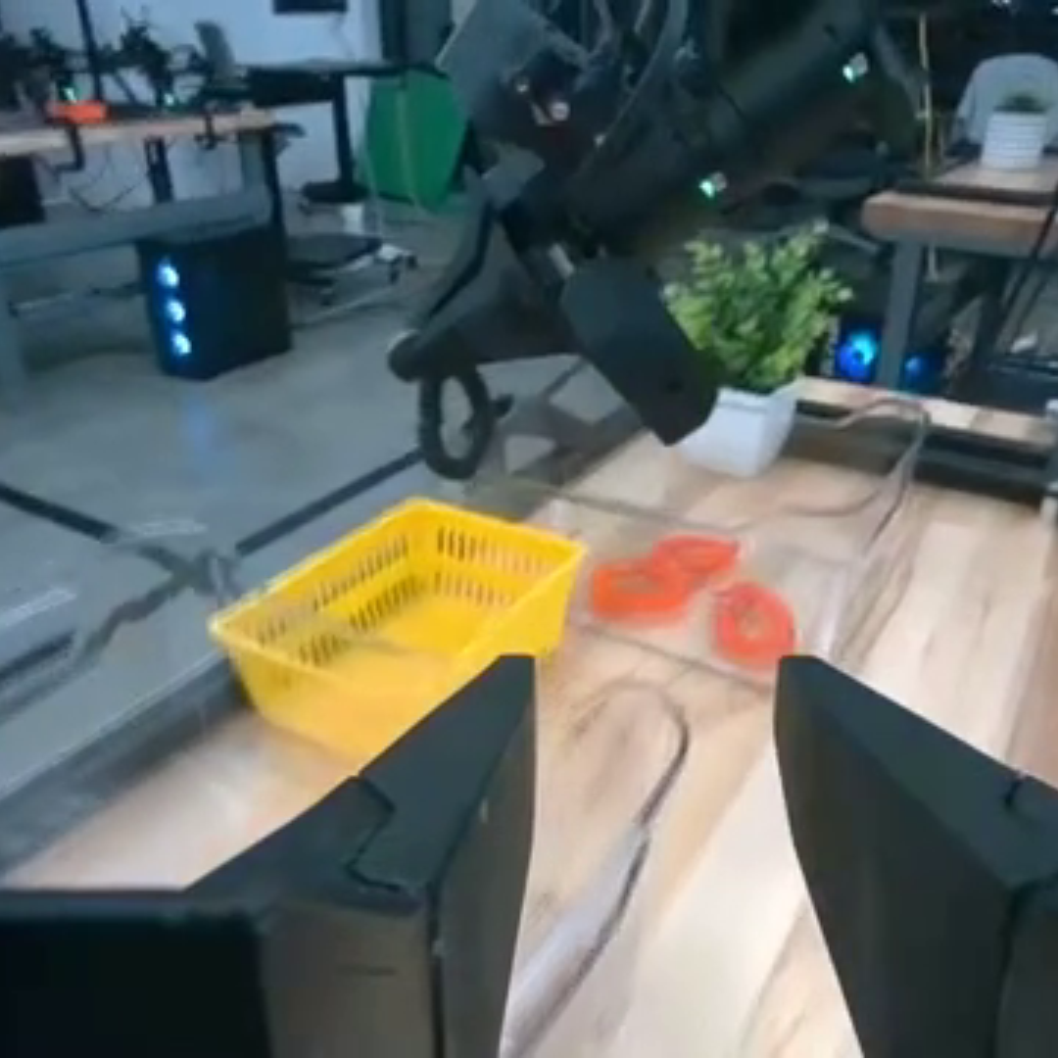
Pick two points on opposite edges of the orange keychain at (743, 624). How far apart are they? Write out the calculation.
True size: about 4.2 cm
Edges: (715, 624), (792, 624)
Apparent size = 792 - 715 = 77 px
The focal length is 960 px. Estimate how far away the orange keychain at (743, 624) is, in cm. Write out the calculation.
Depth = focal length * true size / apparent size = 960 * 4.2 / 77 = 52.4 cm
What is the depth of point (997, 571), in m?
0.60
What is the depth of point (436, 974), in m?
0.06
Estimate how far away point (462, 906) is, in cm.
6.7
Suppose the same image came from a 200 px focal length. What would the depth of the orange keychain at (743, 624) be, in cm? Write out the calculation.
Depth = focal length * true size / apparent size = 200 * 4.2 / 77 = 10.9 cm
